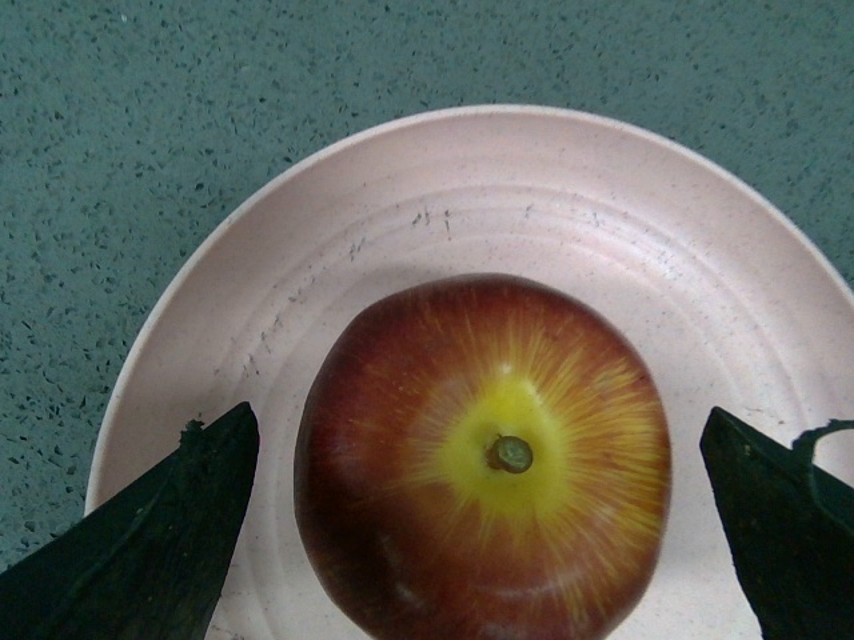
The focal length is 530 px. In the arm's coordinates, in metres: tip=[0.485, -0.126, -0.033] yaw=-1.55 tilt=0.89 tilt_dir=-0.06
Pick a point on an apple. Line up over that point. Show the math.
Apple: pixel (482, 463)
Going straight down, the gripper lands at: (479, 424)
Error right in the picture ≈ -0.002 m
Error up in the picture ≈ -0.009 m
Picture right, in the arm's axes = (cos(yaw), sin(yaw)) = (cos(-1.55), sin(-1.55)) = (0.021, -1.000)
Picture up, in the arm's axes = (-sin(yaw), cos(yaw)) = (1.000, 0.021)
Move = error right × picture right + error up × picture up = -0.002 × (0.021, -1.000) + (-0.009) × (1.000, 0.021) = (-0.009, 0.002) m
Target = tip + move = (0.485, -0.126) + (-0.009, 0.002) = (0.476, -0.124) m
Length of the move = √((-0.009)² + 0.002²) = 0.009 m
Lined up already (within 0.02 m)? 0.009 < 0.02, so yes
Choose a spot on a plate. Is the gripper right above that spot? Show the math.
Plate: pixel (582, 203)
Going straight down, the gripper lands at: (479, 424)
Error right in the picture ≈ 0.045 m
Error up in the picture ≈ 0.080 m
Picture right, in the arm's axes = (cos(yaw), sin(yaw)) = (cos(-1.55), sin(-1.55)) = (0.021, -1.000)
Picture up, in the arm's axes = (-sin(yaw), cos(yaw)) = (1.000, 0.021)
Move = error right × picture right + error up × picture up = 0.045 × (0.021, -1.000) + 0.080 × (1.000, 0.021) = (0.081, -0.043) m
Target = tip + move = (0.485, -0.126) + (0.081, -0.043) = (0.566, -0.169) m
Length of the move = √(0.081² + (-0.043)²) = 0.092 m
Lined up (within 0.02 m)? 0.092 ≥ 0.02, so no
